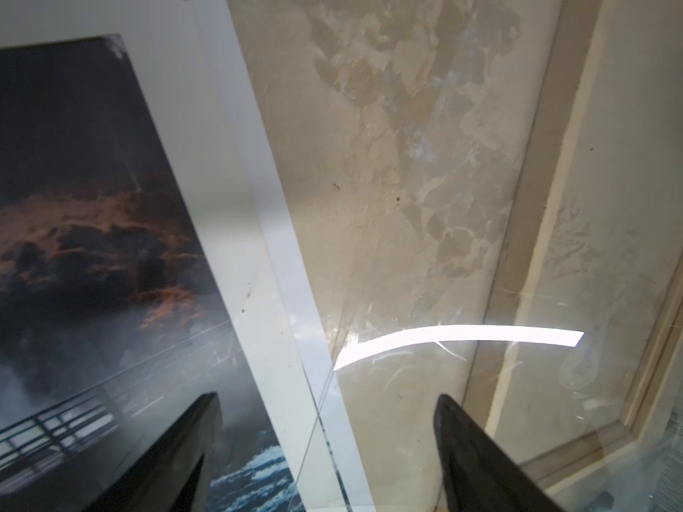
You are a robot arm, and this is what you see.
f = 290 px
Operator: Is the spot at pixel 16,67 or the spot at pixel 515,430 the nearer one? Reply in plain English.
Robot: The spot at pixel 16,67, by the look of it.
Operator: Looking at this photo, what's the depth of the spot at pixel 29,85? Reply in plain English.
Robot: Roughly 0.082 meters from the viewpoint.
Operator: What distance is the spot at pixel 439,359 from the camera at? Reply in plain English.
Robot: The spot at pixel 439,359 sits about 0.208 meters away.
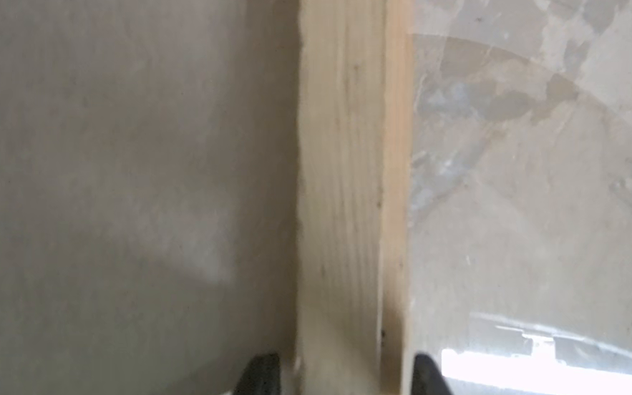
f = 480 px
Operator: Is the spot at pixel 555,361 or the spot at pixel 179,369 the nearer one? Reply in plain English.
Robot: The spot at pixel 179,369, by the look of it.
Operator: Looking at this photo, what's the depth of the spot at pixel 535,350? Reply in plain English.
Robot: Roughly 0.140 meters from the viewpoint.
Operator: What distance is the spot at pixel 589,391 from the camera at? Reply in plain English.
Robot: The spot at pixel 589,391 sits about 0.154 meters away.
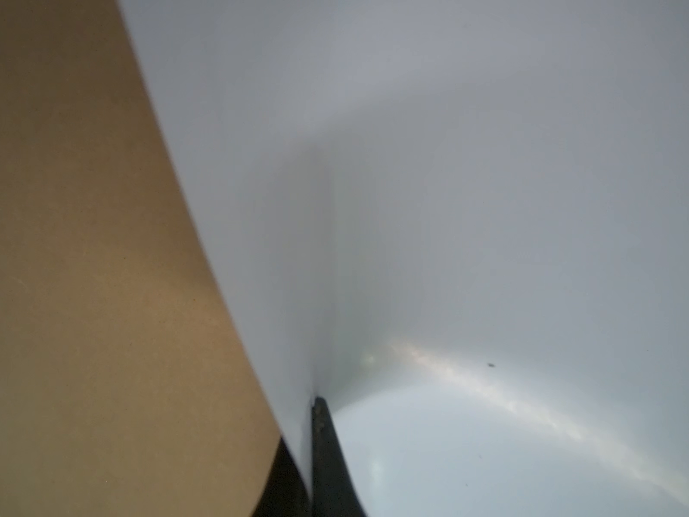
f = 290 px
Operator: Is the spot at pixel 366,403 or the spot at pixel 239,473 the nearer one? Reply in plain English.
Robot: The spot at pixel 366,403, by the look of it.
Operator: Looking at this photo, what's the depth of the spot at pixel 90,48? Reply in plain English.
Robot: Roughly 0.117 meters from the viewpoint.
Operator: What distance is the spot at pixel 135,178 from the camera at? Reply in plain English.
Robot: The spot at pixel 135,178 sits about 0.126 meters away.
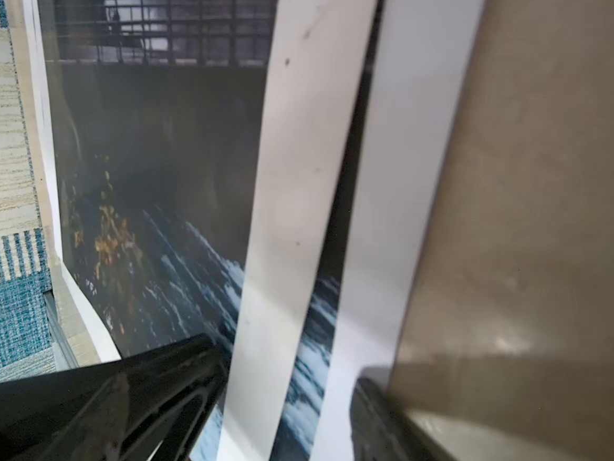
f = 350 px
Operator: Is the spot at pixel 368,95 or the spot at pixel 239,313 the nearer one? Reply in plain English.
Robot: The spot at pixel 368,95, by the look of it.
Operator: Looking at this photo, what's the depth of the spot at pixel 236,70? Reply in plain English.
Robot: Roughly 0.100 meters from the viewpoint.
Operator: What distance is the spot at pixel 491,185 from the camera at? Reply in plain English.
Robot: The spot at pixel 491,185 sits about 0.071 meters away.
